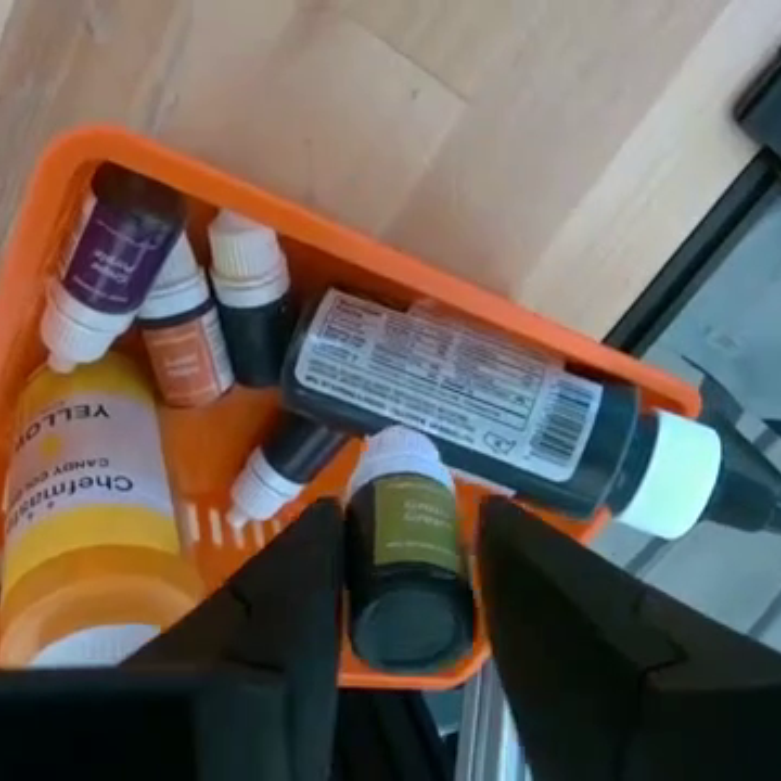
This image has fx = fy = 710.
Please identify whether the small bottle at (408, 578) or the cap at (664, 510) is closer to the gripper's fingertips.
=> the small bottle
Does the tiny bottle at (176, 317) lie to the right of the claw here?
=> no
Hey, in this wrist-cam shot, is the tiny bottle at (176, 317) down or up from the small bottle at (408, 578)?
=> up
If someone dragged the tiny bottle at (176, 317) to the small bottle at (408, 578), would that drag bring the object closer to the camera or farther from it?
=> closer
